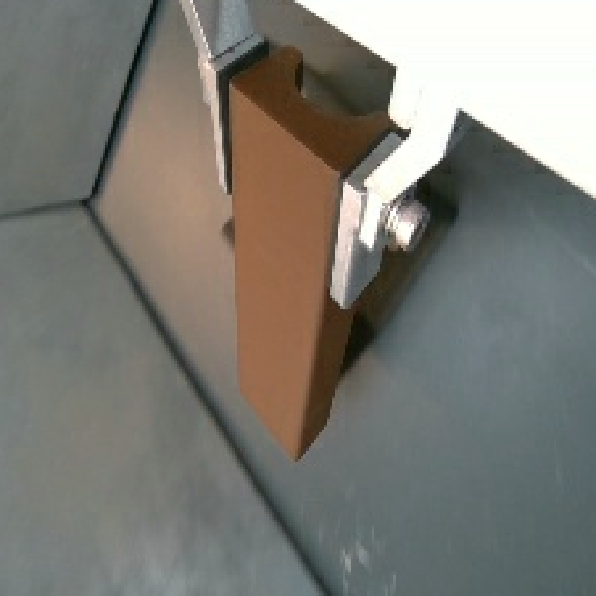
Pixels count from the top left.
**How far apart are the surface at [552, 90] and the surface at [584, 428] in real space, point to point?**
roughly 222 mm

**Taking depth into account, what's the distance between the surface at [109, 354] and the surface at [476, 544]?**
roughly 320 mm

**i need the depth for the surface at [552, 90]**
roughly 65 mm

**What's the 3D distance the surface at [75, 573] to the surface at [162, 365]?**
roughly 142 mm

